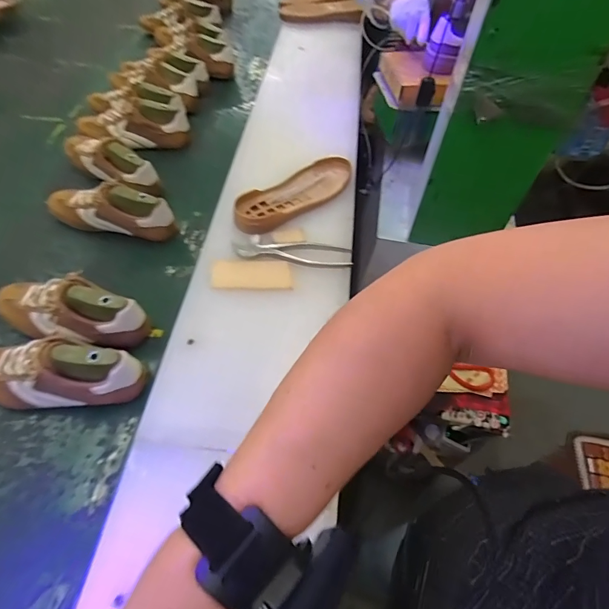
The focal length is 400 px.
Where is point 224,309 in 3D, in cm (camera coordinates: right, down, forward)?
(-11.8, 0.7, 59.0)

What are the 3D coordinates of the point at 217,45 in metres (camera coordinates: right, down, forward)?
(-0.236, -0.702, 1.084)

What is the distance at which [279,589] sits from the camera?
184 millimetres

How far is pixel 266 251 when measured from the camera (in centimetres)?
64.8

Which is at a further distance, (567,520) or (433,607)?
(433,607)

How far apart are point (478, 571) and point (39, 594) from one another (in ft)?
1.466

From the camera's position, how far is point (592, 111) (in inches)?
22.44

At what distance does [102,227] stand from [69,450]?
39.9 centimetres

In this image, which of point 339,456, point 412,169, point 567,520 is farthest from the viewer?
point 412,169

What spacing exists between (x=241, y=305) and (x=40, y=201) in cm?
53.9

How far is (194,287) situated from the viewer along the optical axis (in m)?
0.599

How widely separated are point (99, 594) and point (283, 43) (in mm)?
1309

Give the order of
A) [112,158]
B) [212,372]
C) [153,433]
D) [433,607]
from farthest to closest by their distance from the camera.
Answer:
[112,158]
[212,372]
[153,433]
[433,607]

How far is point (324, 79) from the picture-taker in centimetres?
102.4

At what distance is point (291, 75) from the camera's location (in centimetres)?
104.1

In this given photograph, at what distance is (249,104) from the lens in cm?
105.2

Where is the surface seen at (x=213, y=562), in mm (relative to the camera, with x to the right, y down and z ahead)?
(-38, 107, 163)

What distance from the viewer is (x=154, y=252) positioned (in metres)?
0.752

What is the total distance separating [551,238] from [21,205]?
3.090 ft

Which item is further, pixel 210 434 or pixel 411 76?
pixel 411 76

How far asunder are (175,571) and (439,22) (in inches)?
38.90

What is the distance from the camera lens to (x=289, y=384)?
0.208 metres
